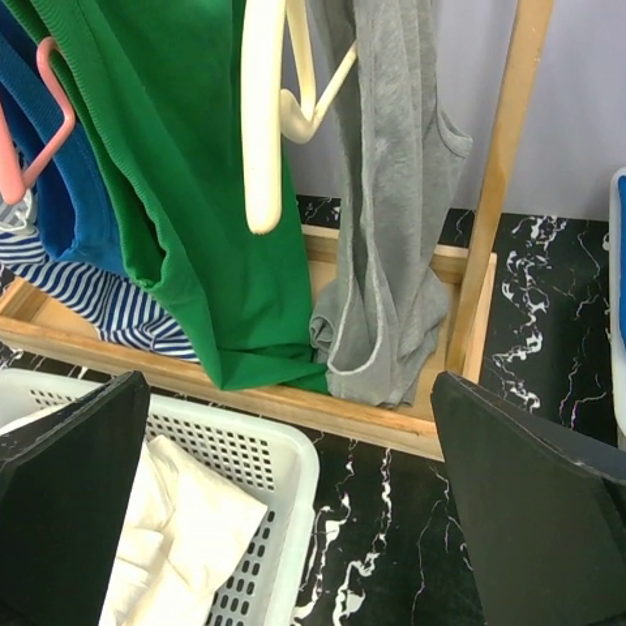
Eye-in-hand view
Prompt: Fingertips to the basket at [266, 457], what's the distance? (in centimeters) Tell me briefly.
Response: I'd put it at 31.3 cm.

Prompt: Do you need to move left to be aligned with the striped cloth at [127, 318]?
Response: Yes.

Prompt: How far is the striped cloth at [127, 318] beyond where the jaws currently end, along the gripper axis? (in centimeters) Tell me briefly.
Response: Approx. 23.3 cm.

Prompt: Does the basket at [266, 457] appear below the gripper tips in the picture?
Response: Yes.

